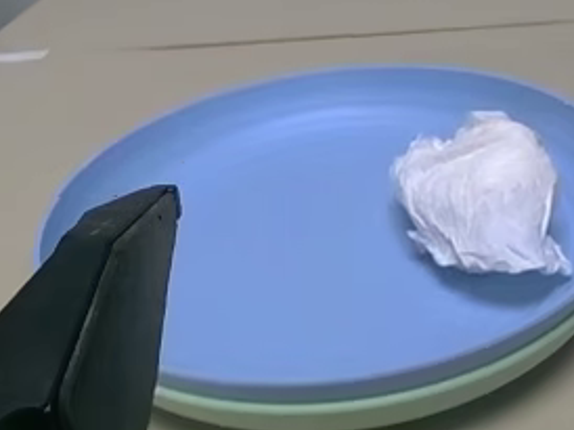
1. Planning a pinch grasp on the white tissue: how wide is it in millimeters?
45
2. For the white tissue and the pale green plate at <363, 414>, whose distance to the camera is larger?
white tissue
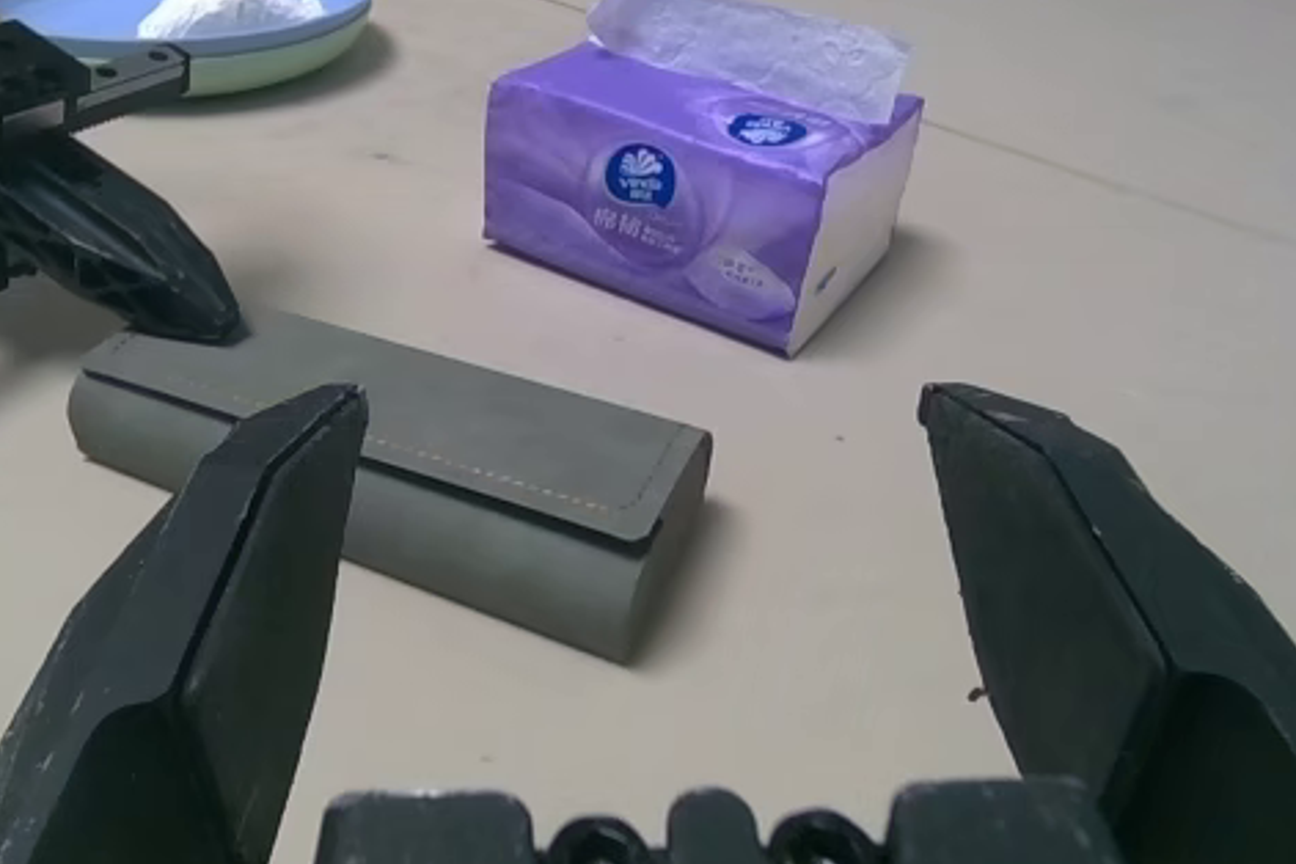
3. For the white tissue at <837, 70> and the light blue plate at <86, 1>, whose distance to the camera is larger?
light blue plate
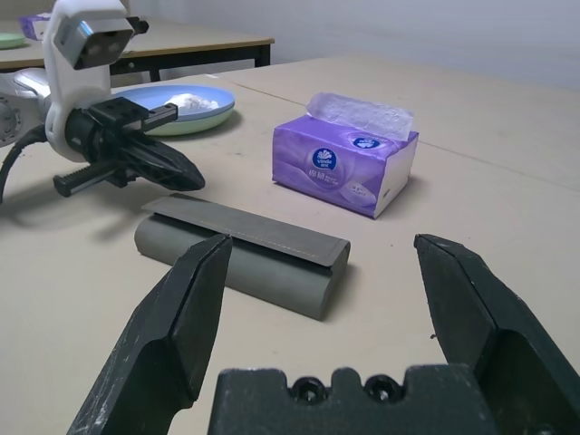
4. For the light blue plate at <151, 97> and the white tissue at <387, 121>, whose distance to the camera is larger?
light blue plate
